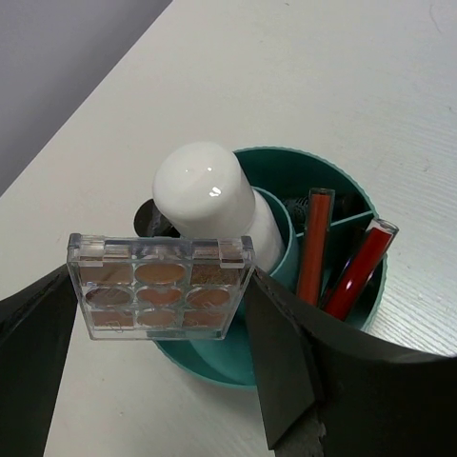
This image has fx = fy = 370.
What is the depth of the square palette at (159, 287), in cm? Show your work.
Actual size ≈ 6.5 cm
Edges: (74, 286), (245, 289)
Apparent size = √((245 − 74)² + (289 − 286)²) = 171 px
Depth = focal length × actual size / apparent size = 370 × 6.5 / 171 = 14.1 cm
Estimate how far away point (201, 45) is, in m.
0.46
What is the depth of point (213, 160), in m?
0.14
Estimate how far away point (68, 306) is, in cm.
13.6
